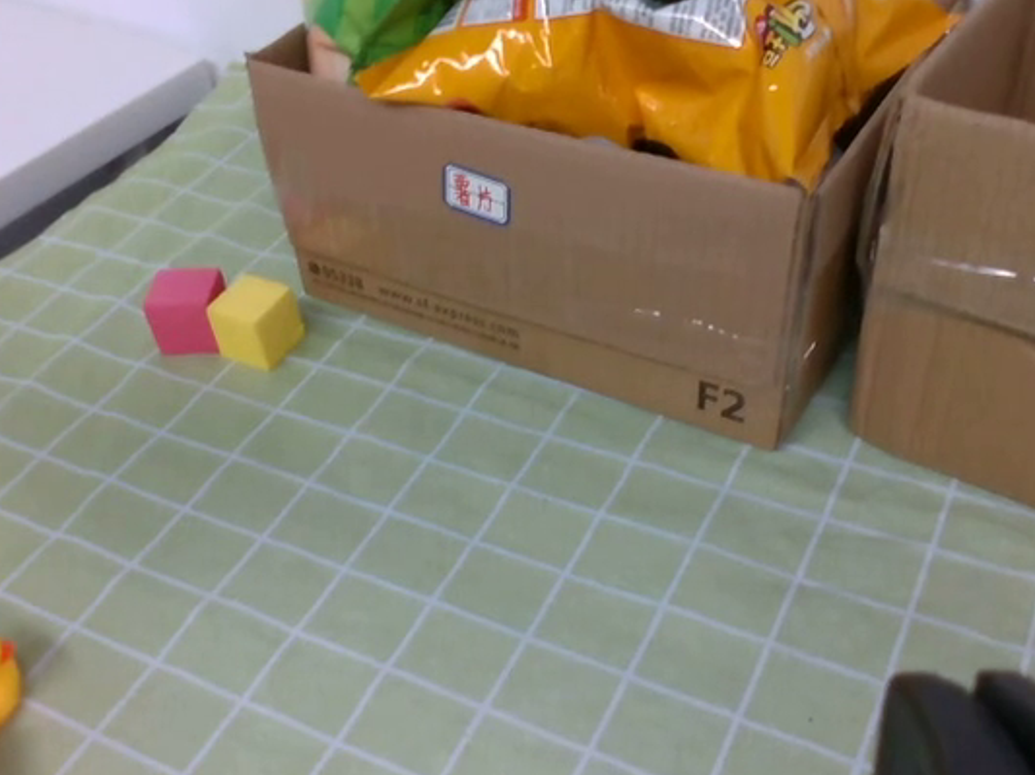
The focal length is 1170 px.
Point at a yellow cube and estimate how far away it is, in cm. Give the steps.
Location: (255, 313)
Endpoints: (223, 355), (289, 289)
Size in pixels = √((289 − 223)² + (355 − 289)²) = 93 px
True size ≈ 5.2 cm
Depth = focal length × true size ÷ size in pixels = 1170 × 5.2 ÷ 93 = 65.4 cm
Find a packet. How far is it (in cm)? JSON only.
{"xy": [738, 80], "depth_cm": 49.8}
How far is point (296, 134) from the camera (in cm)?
62.3
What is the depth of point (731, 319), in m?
0.537
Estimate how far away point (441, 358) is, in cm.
64.2
